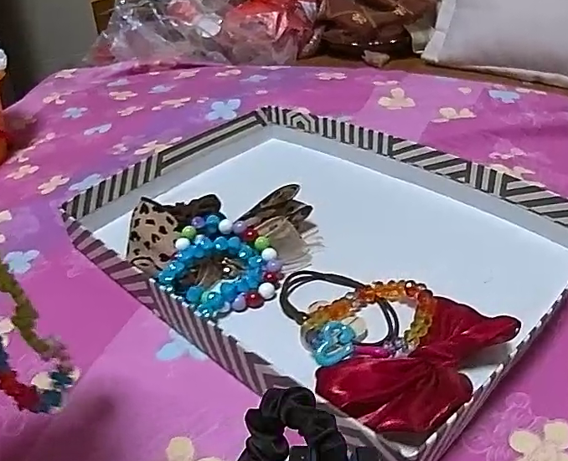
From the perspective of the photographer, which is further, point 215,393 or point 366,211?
point 366,211

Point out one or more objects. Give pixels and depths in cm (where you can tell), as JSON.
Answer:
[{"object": "multicoloured bead bracelet", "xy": [15, 341]}, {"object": "blue bead bracelet", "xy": [216, 266]}, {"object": "black scrunchie", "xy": [271, 450]}, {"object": "red bow", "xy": [417, 371], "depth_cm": 22.3}, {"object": "striped-rim tray", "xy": [514, 199], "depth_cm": 33.8}]

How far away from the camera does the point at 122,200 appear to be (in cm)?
41.6

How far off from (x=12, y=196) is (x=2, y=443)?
0.350 metres

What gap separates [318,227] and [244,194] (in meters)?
0.083

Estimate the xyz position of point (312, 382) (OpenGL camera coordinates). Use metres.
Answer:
(0.014, -0.076, -0.250)

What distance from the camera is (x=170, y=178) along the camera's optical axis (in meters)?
0.443

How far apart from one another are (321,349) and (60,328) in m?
0.180

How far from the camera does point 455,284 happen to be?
300mm

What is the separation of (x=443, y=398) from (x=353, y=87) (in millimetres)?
508

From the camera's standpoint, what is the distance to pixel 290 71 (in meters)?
0.750

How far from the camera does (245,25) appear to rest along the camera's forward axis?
916mm

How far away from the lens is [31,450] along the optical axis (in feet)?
0.758

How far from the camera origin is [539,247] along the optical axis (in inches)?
12.71

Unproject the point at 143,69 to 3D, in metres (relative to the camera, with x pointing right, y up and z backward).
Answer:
(-0.246, 0.292, -0.862)

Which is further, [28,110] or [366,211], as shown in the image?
[28,110]

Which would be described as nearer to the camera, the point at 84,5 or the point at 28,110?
the point at 28,110

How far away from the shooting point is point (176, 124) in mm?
603
